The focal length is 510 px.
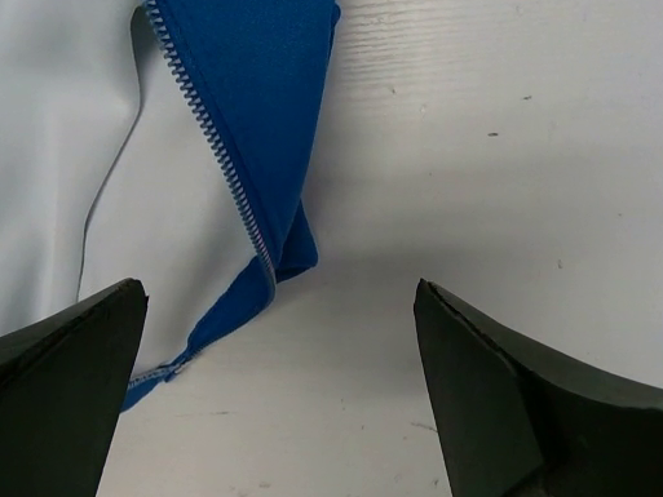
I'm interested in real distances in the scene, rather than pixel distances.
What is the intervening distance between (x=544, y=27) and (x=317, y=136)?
0.113 m

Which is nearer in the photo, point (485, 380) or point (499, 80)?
point (485, 380)

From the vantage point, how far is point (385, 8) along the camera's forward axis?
0.753ft

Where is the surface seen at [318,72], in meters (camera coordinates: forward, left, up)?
(0.167, 0.004, 0.058)

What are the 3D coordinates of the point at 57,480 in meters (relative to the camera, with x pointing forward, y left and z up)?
(0.095, 0.053, -0.045)

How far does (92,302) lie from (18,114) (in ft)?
0.534

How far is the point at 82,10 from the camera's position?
0.181m

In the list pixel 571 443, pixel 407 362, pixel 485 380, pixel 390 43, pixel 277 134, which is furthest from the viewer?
pixel 407 362

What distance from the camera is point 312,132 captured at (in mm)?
175

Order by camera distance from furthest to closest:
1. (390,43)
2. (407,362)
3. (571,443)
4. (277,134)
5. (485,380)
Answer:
1. (407,362)
2. (390,43)
3. (277,134)
4. (485,380)
5. (571,443)

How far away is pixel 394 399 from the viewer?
0.928ft

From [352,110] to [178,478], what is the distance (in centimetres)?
23.9

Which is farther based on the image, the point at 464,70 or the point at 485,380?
the point at 464,70

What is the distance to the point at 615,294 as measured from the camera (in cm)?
26.2

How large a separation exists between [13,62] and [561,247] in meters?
0.269

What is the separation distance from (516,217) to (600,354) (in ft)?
0.286

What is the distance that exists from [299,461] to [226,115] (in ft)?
0.721

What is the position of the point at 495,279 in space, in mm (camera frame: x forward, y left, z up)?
(262, -83, -16)

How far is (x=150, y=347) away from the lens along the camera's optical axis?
0.230m

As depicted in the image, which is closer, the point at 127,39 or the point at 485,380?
the point at 485,380

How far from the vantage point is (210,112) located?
0.485 ft

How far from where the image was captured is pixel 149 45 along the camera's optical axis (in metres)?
0.199

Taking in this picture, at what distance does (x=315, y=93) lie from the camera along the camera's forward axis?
0.169m
